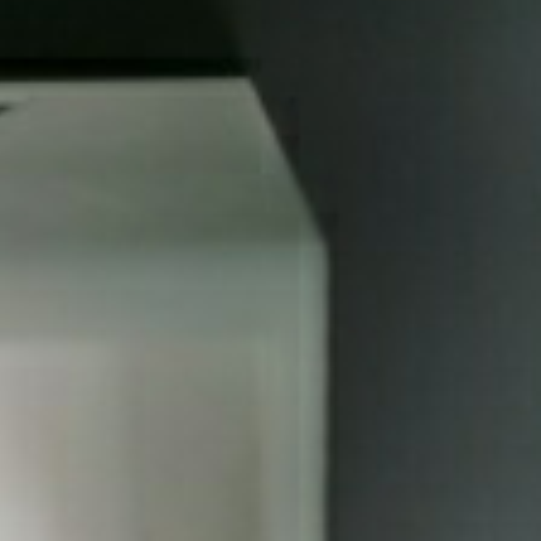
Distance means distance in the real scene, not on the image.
- the point at [311, 2] distance from the point at [123, 84]: 45 millimeters
- depth at the point at [311, 2]: 179 millimeters
- depth of the point at [408, 185]: 186 millimeters
- the point at [514, 248] distance to camera: 189 millimeters
- the point at [384, 297] depth from viewpoint: 188 millimeters
